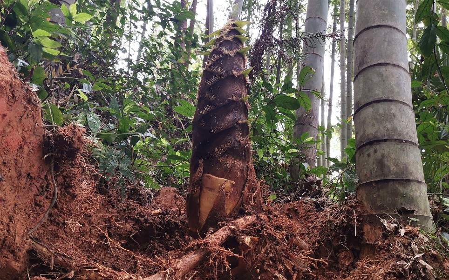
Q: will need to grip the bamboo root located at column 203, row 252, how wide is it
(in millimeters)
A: It measures about 25 mm.
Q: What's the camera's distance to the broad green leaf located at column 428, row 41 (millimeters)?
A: Roughly 888 mm.
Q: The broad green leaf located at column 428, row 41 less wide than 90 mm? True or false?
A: True
